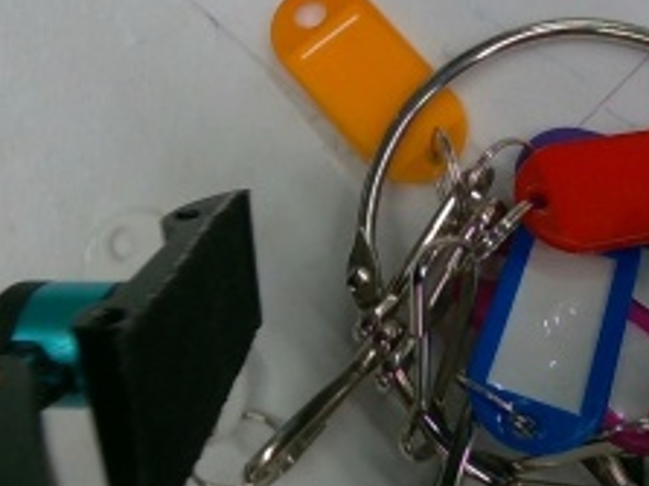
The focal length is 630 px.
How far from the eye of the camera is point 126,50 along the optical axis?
0.455ft

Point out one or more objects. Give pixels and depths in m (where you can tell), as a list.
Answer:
- blue tag (548, 336): 0.099 m
- orange tag (365, 74): 0.123 m
- red tag (644, 187): 0.099 m
- steel key ring (592, 53)

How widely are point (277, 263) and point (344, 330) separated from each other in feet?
0.061

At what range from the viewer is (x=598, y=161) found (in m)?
0.102

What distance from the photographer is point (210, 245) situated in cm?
8.2

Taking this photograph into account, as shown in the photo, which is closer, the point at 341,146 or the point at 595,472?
the point at 595,472

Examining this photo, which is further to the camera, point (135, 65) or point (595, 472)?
point (135, 65)

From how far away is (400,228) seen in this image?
12.1 centimetres

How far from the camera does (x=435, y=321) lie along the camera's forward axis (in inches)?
4.39

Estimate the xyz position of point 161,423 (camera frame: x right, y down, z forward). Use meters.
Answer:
(-0.016, 0.018, 0.069)

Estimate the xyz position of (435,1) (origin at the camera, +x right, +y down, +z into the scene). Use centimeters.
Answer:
(2.2, -4.9, 12.4)

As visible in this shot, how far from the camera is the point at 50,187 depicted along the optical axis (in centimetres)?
14.0

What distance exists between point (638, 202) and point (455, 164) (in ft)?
0.111

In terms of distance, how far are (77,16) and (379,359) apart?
0.321 ft

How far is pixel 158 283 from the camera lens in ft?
0.233

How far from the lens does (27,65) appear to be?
14.4cm

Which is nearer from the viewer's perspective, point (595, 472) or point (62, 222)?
point (595, 472)

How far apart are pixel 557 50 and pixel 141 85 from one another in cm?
8.6
